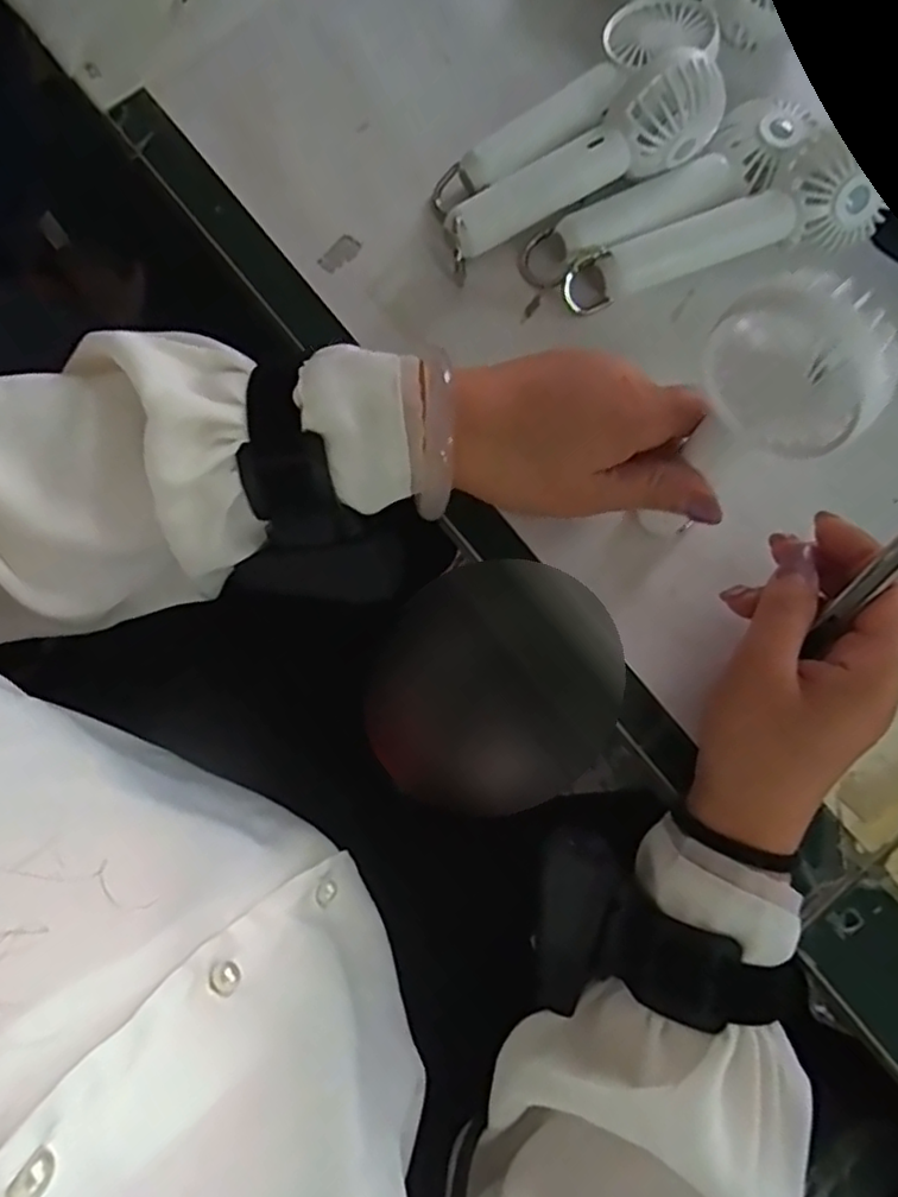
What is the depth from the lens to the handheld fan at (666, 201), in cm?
37.1
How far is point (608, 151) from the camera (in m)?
0.345
